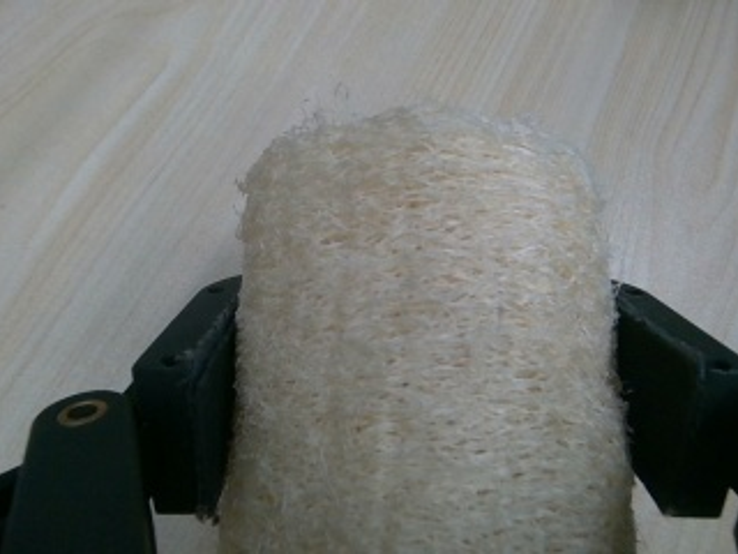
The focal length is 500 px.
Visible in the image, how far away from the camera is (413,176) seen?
56 mm

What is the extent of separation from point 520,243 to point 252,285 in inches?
1.28

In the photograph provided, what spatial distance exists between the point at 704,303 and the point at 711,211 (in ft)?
0.097

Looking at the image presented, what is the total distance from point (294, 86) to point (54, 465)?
0.406ft

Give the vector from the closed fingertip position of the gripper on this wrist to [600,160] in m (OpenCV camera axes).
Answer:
(0.058, -0.042, 0.035)

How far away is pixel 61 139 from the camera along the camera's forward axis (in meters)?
0.140

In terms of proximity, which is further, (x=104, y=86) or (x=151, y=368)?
(x=104, y=86)

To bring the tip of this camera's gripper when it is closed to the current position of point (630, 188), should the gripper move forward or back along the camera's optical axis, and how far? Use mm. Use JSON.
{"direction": "forward", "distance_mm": 32}

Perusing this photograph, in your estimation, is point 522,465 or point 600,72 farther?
point 600,72

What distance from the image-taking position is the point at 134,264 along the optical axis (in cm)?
12.9

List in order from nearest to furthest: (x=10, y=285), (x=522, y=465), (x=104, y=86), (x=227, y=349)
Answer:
(x=522, y=465), (x=227, y=349), (x=10, y=285), (x=104, y=86)

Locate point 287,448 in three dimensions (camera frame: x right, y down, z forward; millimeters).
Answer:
(-9, 19, 54)

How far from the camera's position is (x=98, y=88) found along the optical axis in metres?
0.146

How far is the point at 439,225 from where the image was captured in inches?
2.17

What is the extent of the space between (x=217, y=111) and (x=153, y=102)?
1.9 cm

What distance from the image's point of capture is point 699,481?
0.067 m

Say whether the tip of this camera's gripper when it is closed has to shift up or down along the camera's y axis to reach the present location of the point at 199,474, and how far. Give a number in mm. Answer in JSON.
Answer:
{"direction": "down", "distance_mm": 18}

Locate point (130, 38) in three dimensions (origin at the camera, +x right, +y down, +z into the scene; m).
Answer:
(-0.073, -0.073, 0.153)

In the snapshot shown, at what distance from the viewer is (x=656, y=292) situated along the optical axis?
0.443ft

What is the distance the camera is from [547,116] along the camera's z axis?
0.500 ft

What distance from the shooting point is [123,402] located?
0.218ft

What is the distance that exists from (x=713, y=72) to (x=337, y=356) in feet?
0.578

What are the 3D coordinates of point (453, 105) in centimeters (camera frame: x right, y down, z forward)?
(2.6, -5.2, 15.2)

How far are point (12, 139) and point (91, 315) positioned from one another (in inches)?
2.29

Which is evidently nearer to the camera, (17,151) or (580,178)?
(580,178)

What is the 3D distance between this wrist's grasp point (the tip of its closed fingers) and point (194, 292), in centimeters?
5.7

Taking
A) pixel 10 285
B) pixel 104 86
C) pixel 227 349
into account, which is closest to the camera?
pixel 227 349
